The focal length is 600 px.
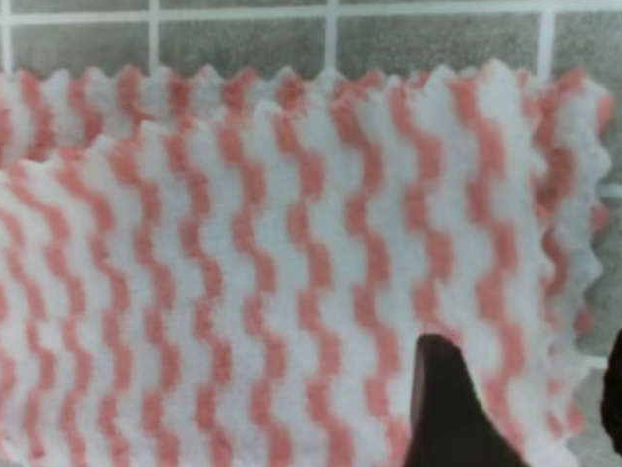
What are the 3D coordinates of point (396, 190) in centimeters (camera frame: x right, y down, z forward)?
(2.0, -1.0, 14.2)

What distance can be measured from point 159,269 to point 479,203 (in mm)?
86

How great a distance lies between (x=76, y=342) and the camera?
0.571ft

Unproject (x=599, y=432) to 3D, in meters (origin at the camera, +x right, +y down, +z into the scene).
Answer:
(0.067, 0.046, 0.139)

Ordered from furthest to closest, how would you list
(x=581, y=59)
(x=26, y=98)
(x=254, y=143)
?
(x=26, y=98) → (x=254, y=143) → (x=581, y=59)

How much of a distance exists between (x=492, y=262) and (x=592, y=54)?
4.9 centimetres

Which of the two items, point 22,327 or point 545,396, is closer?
point 545,396

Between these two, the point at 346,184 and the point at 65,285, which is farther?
the point at 65,285

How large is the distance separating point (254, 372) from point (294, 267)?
0.103 feet

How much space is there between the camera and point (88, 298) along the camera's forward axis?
17.1 cm

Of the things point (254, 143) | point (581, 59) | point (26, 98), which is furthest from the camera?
point (26, 98)

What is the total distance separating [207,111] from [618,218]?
0.101 m

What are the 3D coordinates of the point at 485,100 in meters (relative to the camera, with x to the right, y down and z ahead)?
(0.039, -0.029, 0.135)

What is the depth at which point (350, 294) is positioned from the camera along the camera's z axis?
0.149 metres

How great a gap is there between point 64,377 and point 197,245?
2.36 inches

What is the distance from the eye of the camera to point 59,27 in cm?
16.6

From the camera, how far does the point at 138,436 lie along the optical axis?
0.166 m

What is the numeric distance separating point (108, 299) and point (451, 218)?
0.319 feet

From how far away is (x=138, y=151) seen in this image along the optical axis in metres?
0.162

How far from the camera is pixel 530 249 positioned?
0.137 m

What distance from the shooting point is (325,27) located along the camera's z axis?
14.6 centimetres

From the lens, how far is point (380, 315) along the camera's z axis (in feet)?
0.483
